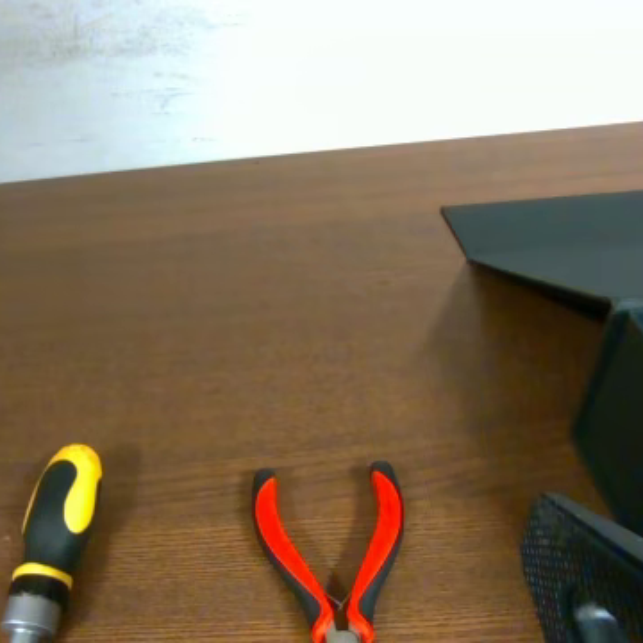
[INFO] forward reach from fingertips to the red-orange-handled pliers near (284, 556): 0.10 meters
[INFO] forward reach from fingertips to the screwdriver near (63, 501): 0.12 meters
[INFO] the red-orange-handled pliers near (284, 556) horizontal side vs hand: Right
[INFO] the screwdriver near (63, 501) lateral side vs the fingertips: Left
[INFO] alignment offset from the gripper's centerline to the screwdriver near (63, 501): 0.08 meters left; 0.11 meters down
